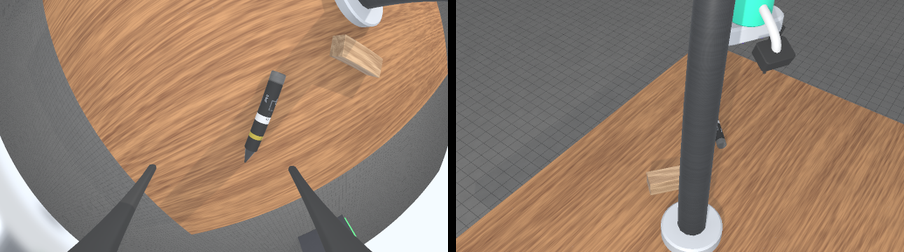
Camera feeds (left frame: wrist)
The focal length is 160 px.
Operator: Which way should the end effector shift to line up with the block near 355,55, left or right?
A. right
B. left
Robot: A.
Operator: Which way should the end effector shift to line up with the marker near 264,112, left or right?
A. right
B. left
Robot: A.
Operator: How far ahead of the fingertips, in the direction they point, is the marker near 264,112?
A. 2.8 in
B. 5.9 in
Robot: A.
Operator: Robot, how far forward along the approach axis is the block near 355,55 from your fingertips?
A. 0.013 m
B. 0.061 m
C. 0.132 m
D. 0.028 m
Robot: B.
